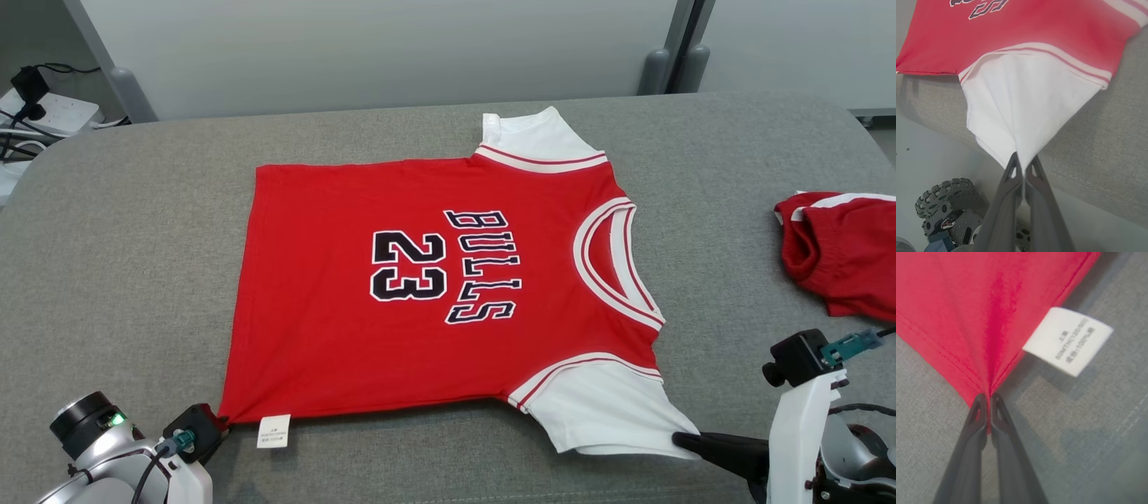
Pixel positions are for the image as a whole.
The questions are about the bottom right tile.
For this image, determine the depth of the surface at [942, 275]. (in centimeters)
The depth is 13.3 centimeters.
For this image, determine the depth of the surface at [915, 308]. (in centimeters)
Depth: 13.5 centimeters.
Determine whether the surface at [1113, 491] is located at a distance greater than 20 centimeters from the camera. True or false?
false
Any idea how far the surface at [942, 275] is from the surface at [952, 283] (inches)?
Estimated: 0.7 inches.
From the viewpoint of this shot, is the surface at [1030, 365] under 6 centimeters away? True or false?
false
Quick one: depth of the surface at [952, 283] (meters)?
That's 0.128 meters.
